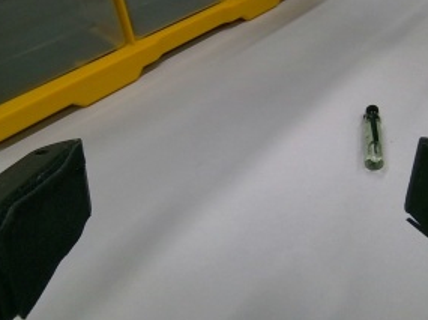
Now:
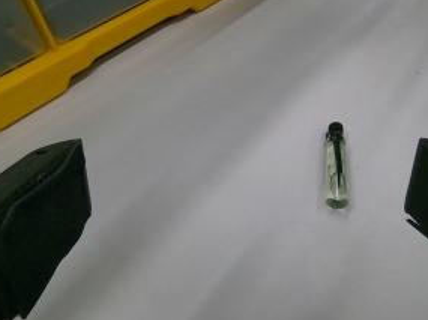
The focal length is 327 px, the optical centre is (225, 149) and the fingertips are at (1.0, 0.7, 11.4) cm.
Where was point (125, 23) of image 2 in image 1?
[189, 25]
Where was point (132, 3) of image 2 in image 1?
[195, 10]
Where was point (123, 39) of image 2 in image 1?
[186, 39]
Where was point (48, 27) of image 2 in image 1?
[131, 24]
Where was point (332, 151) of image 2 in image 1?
[369, 126]
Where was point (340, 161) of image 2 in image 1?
[376, 133]
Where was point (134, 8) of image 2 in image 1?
[196, 14]
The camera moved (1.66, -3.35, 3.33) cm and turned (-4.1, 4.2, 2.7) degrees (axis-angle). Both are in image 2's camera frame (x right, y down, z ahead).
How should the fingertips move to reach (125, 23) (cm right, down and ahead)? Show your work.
Match in image 1: (189, 25)
Lens distortion: small
With the camera's turn undone = (189, 25) rotated by (4.1, -4.2, -2.7) degrees = (156, -2)
Parallax in x = 156 − 125 = 31 px
Pixels from centre = 156 − 225 = -69 px
Depth = (focal length × move right − pixels from centre × move ahead) / parallax = (327 × 1.66 − (-69) × 3.33) / 31 = (542.82 − (-229.77)) / 31 = 772.59 / 31 = 24.9 cm
Right of the camera = (x − centre x) × depth / focal length = (125 − 225) × 24.9 / 327 = -7.6 cm
Down from the camera = (y − centre y) × depth / focal length = (23 − 149) × 24.9 / 327 = -9.6 cm
From the fingertips = (right, down, depth) − fingertips = (-7.6, -9.6, 24.9) − (1.0, 0.7, 11.4) = (-8.6, -10.3, 13.5) cm
Between the fingers? no
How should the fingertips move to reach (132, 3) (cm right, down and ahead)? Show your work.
Match in image 1: (195, 10)
Lens distortion: small
With the camera's turn undone = (195, 10) rotated by (4.1, -4.2, -2.7) degrees = (162, -18)
Parallax in x = 162 − 132 = 30 px
Pixels from centre = 162 − 225 = -63 px
Depth = (focal length × move right − pixels from centre × move ahead) / parallax = (327 × 1.66 − (-63) × 3.33) / 30 = (542.82 − (-209.79)) / 30 = 752.61 / 30 = 25.1 cm
Right of the camera = (x − centre x) × depth / focal length = (132 − 225) × 25.1 / 327 = -7.1 cm
Down from the camera = (y − centre y) × depth / focal length = (3 − 149) × 25.1 / 327 = -11.2 cm
From the fingertips = (right, down, depth) − fingertips = (-7.1, -11.2, 25.1) − (1.0, 0.7, 11.4) = (-8.1, -11.9, 13.7) cm
Between the fingers? no
